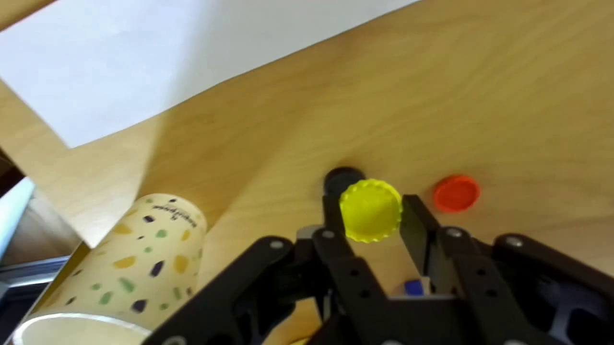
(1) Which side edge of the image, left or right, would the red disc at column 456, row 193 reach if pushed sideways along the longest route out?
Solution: left
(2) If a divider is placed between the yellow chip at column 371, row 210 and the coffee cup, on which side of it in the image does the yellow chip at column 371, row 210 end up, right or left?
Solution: right
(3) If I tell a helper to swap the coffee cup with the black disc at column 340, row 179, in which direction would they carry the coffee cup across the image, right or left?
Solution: right
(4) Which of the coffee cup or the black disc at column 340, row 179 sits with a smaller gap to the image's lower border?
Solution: the coffee cup
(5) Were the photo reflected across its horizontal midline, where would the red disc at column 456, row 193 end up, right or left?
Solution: right
